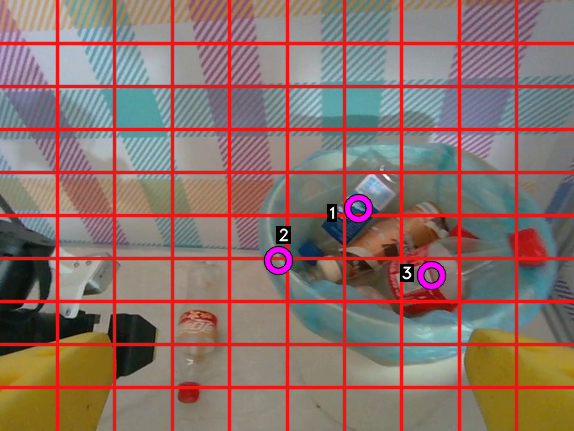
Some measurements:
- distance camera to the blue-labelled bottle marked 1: 0.43 m.
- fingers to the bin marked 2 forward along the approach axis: 0.20 m.
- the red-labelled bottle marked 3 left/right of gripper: Right.
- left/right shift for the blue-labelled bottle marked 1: Right 0.09 m.
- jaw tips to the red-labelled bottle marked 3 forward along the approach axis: 0.20 m.
